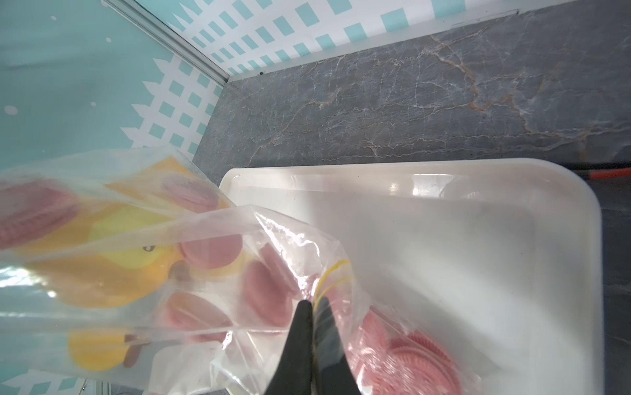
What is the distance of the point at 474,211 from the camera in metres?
0.152

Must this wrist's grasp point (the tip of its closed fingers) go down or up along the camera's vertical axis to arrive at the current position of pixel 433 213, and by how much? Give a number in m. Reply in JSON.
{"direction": "up", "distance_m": 0.035}

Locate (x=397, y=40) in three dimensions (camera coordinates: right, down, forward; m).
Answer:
(0.103, -0.162, 0.257)

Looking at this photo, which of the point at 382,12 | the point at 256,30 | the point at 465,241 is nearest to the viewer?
the point at 465,241

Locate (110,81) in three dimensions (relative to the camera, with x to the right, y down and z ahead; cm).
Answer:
(-46.5, -23.7, 51.4)

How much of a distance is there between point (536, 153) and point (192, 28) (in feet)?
2.100

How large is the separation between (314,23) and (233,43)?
239 millimetres

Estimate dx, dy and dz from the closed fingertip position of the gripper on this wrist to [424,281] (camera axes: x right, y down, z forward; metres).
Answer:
(0.082, 0.010, 0.065)

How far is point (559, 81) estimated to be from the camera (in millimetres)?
148

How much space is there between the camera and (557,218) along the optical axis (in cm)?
12.3

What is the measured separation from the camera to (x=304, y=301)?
0.092 metres

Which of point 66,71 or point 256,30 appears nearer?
point 256,30

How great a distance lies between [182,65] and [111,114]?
0.207 meters

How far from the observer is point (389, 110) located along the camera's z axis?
0.230 metres

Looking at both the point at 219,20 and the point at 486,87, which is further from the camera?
the point at 219,20

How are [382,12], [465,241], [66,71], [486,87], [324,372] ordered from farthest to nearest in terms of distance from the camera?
[66,71] → [382,12] → [486,87] → [465,241] → [324,372]

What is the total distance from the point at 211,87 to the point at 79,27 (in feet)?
0.899

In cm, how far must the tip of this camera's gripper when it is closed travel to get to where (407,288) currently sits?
10.2

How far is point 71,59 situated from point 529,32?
0.753 meters

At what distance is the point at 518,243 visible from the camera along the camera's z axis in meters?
0.134

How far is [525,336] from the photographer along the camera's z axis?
0.120 metres

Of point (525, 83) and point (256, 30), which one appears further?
point (256, 30)

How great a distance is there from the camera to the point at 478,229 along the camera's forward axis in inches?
5.87

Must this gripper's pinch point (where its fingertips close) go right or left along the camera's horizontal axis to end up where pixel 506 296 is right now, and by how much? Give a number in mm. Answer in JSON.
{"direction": "right", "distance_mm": 115}

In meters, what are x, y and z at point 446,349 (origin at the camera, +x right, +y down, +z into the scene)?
(0.086, 0.093, 0.140)

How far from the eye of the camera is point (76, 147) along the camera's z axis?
1.646 feet

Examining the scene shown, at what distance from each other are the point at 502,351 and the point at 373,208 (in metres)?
0.116
